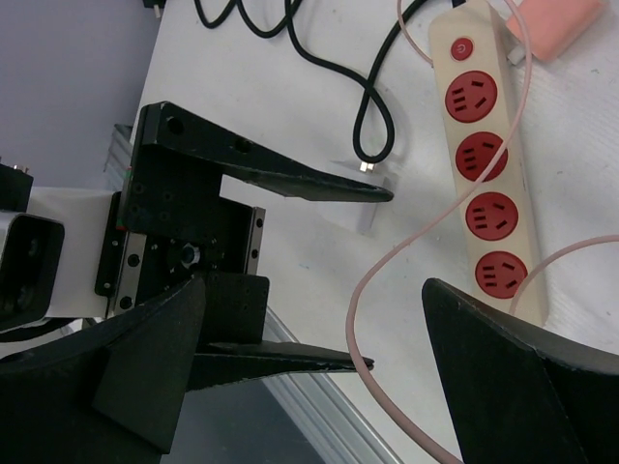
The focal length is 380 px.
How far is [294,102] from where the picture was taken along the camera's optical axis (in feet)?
1.360

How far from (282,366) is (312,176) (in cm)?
9.4

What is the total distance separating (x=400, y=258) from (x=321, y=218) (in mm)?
99

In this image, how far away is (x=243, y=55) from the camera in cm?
45.2

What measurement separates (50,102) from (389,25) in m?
0.506

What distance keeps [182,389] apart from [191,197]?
3.95 inches

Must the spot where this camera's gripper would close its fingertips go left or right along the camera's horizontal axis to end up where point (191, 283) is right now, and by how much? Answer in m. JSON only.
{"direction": "left", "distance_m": 0.043}

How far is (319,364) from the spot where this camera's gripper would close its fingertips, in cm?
5.6

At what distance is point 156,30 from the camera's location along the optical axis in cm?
58.1

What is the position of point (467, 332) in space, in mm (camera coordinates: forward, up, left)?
(105, -26, -42)

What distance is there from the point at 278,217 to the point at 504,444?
0.386 m

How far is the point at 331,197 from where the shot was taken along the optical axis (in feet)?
0.683

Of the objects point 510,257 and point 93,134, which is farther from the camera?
point 93,134

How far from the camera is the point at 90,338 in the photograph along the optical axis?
0.085 m

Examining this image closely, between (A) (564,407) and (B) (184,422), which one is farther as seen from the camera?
(B) (184,422)

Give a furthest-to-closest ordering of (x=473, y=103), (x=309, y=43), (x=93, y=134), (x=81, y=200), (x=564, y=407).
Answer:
(x=93, y=134) > (x=309, y=43) > (x=473, y=103) > (x=81, y=200) > (x=564, y=407)

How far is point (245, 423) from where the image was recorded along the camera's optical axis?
54.7 cm

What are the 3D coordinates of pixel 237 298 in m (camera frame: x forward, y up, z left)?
(0.222, -0.035, 0.046)

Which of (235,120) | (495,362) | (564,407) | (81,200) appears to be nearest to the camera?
(564,407)

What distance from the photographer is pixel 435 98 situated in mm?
324

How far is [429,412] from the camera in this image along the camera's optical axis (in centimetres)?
36.8

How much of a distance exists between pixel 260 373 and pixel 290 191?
0.095 meters

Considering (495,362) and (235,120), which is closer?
(495,362)

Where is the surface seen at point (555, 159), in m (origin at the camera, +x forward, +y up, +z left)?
(0.277, 0.057, -0.175)

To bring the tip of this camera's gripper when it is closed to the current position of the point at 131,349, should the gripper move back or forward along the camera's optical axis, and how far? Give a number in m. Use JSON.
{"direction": "back", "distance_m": 0.059}

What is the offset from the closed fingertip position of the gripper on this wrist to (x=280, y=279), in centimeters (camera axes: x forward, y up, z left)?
(31.6, -3.3, 4.3)

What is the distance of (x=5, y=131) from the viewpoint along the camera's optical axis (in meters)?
0.541
